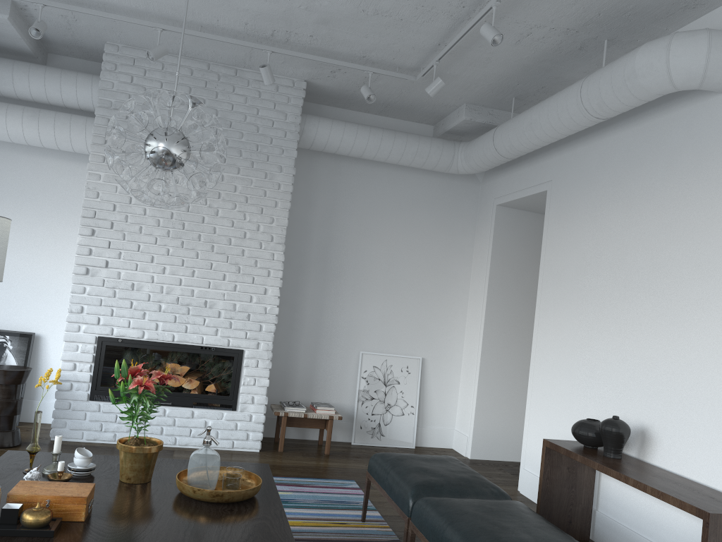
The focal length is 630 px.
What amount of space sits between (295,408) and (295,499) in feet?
4.56

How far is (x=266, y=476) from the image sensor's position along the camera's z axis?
3194 millimetres

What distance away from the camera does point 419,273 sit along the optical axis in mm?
6285

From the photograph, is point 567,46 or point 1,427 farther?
point 1,427

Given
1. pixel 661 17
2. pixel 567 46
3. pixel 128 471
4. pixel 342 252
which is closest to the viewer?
pixel 128 471

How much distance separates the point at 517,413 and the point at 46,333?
14.4 ft

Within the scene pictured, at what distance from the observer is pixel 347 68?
191 inches

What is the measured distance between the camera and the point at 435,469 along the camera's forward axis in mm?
3429

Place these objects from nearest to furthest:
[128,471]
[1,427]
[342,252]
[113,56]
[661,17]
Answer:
[128,471] < [661,17] < [1,427] < [113,56] < [342,252]

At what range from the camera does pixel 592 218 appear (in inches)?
176

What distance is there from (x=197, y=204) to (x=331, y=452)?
96.9 inches

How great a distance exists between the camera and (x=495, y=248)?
6.05 meters

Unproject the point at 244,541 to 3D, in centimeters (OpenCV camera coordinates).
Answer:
(-43, 100, 232)

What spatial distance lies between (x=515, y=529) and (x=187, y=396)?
3.30m

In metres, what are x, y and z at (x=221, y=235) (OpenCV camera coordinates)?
(-1.17, -0.30, 5.25)

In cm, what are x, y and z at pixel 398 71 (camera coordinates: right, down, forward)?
(30, -160, 503)

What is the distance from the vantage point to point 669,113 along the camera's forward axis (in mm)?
3824

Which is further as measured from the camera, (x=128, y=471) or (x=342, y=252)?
(x=342, y=252)

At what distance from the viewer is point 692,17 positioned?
3674 mm

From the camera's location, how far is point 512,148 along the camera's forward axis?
5031mm

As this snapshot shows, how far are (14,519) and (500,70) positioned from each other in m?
4.19

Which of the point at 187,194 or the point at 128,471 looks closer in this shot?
the point at 128,471

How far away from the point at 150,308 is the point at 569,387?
3.31 m
